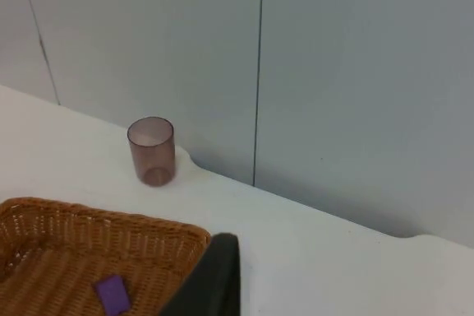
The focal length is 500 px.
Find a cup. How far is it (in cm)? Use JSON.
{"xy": [152, 151], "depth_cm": 75.3}
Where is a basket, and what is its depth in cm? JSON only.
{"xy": [83, 246], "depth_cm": 69.5}
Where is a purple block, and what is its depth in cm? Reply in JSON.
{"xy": [111, 294], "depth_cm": 62.3}
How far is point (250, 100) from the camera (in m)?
0.756
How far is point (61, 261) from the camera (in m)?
0.691
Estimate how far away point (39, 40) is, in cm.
88.1
